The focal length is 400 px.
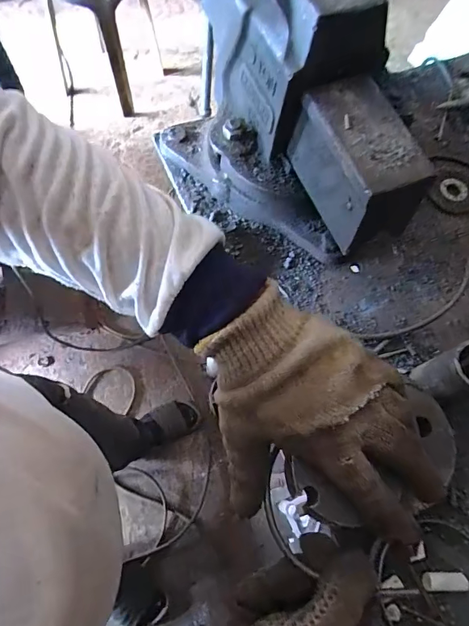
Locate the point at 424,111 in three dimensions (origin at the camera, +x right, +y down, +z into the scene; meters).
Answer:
(0.238, -0.252, 0.502)

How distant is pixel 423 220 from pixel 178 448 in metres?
0.939

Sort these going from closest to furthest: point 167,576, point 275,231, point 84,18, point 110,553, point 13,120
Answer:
point 13,120, point 110,553, point 275,231, point 167,576, point 84,18

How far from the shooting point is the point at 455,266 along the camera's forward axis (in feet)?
1.392

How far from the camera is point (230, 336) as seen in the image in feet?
0.832

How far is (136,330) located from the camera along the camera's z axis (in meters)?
1.299

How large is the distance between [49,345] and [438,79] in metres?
1.173

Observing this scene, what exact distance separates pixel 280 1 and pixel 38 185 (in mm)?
220

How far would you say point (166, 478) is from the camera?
3.741ft

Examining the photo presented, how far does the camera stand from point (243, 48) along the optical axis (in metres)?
0.344

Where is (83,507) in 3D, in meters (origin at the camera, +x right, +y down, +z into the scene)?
(-0.096, 0.123, 0.254)

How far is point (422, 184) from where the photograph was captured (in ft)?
0.990

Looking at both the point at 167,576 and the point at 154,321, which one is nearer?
the point at 154,321

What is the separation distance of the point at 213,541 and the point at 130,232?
1.076 meters

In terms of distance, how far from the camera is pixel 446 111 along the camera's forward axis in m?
0.498

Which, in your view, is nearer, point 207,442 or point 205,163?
point 205,163

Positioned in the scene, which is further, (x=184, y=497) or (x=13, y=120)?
(x=184, y=497)

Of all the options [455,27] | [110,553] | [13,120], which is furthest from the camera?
[455,27]

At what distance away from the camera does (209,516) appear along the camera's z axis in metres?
1.107

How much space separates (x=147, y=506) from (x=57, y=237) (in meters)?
1.084

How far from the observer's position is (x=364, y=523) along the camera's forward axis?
24.7cm

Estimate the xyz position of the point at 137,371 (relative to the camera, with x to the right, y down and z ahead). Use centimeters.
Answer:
(-30.2, 18.2, 124.5)

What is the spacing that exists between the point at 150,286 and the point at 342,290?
22.5 centimetres
